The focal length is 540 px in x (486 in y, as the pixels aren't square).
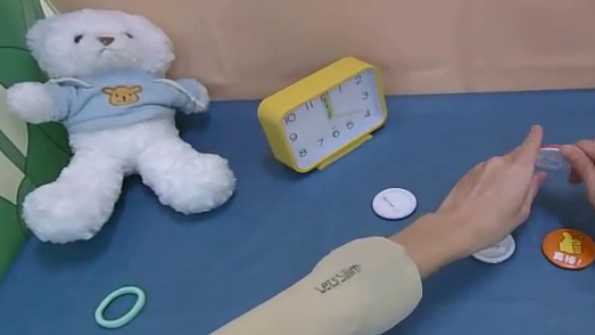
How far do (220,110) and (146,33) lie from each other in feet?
0.493

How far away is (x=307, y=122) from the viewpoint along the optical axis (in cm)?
61.5

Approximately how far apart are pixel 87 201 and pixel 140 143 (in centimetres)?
11.1

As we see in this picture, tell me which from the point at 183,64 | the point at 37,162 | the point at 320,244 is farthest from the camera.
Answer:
the point at 183,64

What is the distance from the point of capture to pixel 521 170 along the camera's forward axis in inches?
17.98

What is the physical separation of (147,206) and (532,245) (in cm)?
42.7

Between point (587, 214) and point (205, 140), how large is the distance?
18.84 inches

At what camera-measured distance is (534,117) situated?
0.675 metres

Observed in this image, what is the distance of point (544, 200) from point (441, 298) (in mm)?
162

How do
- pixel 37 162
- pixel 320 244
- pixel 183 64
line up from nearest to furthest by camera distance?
pixel 320 244
pixel 37 162
pixel 183 64

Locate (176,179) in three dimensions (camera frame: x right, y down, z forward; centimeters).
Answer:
(-12.6, 1.4, 60.3)

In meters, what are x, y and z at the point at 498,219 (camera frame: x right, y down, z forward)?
(0.171, 0.049, 0.440)

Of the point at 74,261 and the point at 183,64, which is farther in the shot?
the point at 183,64

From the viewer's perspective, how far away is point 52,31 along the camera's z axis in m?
0.679

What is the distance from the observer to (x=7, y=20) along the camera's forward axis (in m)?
0.662

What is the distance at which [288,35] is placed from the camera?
67.9 cm

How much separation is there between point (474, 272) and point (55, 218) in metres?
0.405

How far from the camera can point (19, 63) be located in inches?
26.45

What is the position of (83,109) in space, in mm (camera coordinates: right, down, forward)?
(-236, -73, 654)

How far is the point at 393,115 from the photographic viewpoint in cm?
69.8

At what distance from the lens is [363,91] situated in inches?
25.65

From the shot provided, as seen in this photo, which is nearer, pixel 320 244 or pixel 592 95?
pixel 320 244
